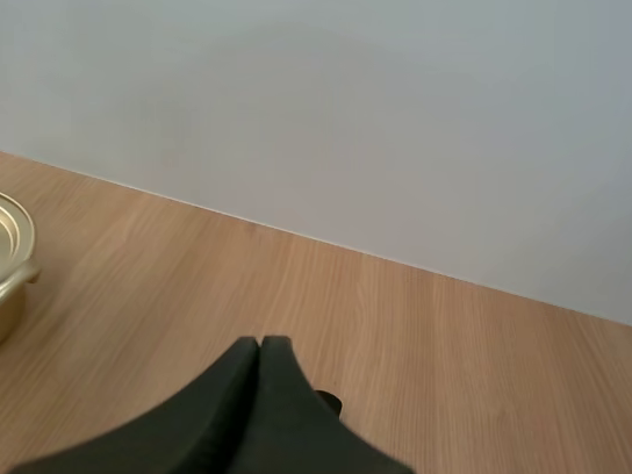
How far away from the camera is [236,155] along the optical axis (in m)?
0.473

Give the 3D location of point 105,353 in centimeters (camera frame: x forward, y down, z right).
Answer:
(36.2, 9.4, -17.0)

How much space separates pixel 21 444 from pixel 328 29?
0.385 m

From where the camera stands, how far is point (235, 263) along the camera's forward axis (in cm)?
46.9

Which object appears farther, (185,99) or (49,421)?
(185,99)

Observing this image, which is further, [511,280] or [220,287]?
[511,280]

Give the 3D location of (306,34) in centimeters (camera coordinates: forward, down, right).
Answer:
(38.4, -17.5, -0.9)

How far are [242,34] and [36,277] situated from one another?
0.262m

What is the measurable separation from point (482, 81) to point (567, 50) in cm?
6.6

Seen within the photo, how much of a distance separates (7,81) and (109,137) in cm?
11.6

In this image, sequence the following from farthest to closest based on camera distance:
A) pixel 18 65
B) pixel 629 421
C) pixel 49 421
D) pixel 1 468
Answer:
pixel 18 65 > pixel 629 421 > pixel 49 421 > pixel 1 468

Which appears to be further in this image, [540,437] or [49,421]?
[540,437]

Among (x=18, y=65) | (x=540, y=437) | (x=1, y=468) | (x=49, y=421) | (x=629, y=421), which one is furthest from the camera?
(x=18, y=65)

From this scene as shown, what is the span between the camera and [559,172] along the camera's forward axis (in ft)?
1.376

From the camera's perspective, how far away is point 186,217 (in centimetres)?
50.7

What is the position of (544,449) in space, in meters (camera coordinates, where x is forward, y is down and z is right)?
(0.377, 0.178, 0.191)

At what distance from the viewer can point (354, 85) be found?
403 mm

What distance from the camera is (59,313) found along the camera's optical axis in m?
0.381

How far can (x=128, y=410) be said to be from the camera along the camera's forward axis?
331 mm

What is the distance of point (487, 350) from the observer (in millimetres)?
448

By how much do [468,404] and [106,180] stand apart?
0.457 m

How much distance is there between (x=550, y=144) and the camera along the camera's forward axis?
0.404 meters

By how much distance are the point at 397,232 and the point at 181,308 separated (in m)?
0.240
